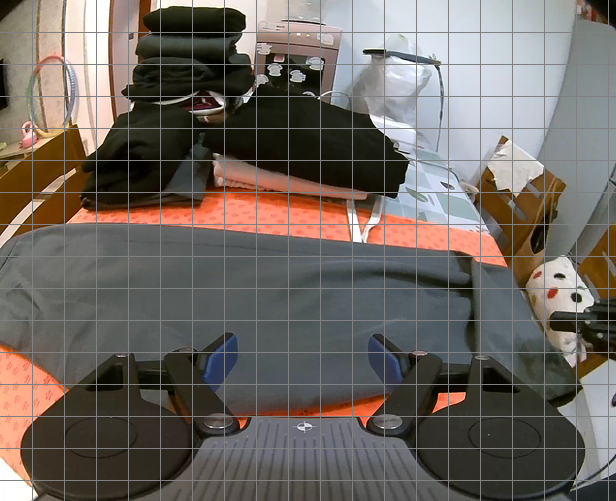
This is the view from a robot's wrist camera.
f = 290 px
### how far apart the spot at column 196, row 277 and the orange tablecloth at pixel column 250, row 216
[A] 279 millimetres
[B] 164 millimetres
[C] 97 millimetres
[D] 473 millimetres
[B] 164 millimetres

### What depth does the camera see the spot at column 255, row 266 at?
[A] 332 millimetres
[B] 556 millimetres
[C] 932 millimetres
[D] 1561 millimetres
[A] 332 millimetres

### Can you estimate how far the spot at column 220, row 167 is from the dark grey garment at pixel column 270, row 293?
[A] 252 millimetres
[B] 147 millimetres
[A] 252 millimetres

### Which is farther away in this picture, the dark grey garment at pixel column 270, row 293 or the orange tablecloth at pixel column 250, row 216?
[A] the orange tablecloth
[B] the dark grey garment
[A] the orange tablecloth

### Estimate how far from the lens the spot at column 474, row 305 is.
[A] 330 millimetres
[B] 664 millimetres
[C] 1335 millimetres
[A] 330 millimetres

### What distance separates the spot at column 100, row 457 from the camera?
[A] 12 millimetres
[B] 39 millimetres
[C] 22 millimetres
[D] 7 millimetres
[B] 39 millimetres

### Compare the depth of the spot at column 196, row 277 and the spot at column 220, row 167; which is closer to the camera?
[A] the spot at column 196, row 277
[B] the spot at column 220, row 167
[A] the spot at column 196, row 277

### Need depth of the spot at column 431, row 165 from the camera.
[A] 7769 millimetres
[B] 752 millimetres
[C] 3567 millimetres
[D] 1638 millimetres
[B] 752 millimetres

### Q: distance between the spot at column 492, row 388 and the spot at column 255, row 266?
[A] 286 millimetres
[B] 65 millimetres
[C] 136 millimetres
[A] 286 millimetres

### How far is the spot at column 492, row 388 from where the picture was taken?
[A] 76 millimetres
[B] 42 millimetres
[A] 76 millimetres

